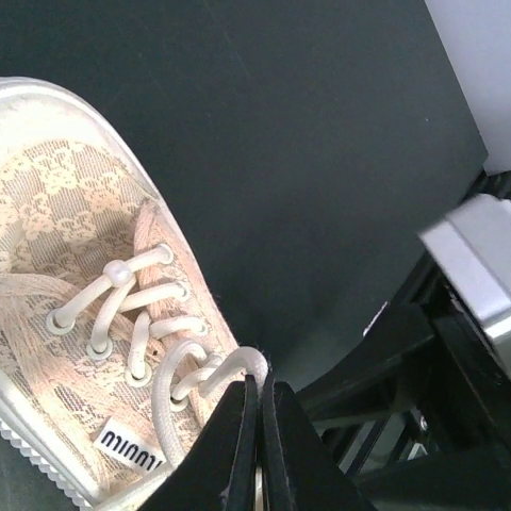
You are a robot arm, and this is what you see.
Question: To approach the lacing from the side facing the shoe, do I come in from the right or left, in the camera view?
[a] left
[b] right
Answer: a

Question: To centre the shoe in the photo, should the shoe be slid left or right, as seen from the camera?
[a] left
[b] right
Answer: b

